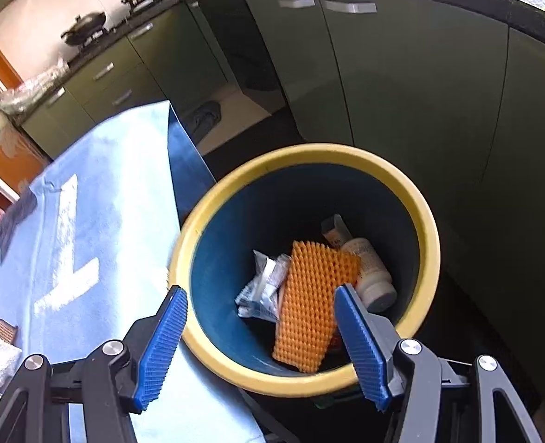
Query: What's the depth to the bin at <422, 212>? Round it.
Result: About 0.20 meters.
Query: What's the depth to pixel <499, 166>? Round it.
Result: About 0.34 meters.
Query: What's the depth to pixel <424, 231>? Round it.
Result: About 0.20 meters.
